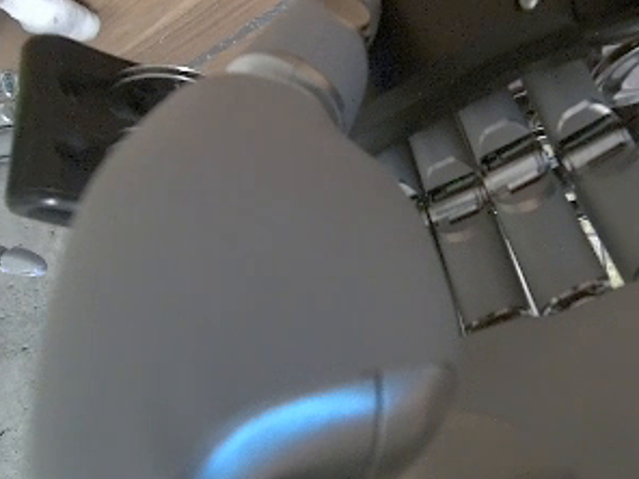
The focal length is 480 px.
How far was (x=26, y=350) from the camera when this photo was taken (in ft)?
2.790

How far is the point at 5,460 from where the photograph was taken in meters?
0.830

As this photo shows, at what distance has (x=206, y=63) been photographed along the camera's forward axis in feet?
2.127

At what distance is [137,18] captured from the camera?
0.502 metres

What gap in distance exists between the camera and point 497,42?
0.316 feet
